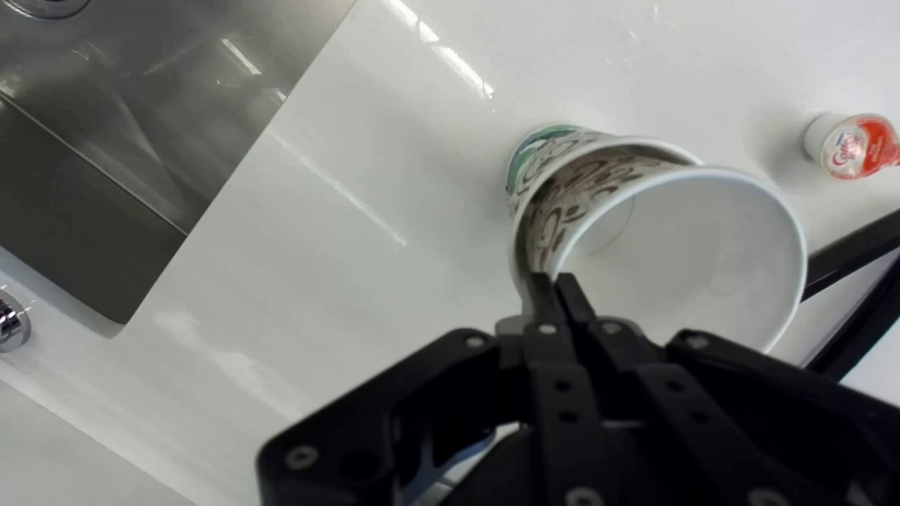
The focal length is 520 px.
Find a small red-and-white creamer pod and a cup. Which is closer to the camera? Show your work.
Small red-and-white creamer pod: at (851, 145), depth ≈ 26.5 cm
Cup: at (690, 254), depth ≈ 22.4 cm
Comparison: 22.4 < 26.5
Closer to the camera: cup
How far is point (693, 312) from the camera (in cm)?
21.6
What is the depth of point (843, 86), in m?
0.281
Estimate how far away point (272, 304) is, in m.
0.362
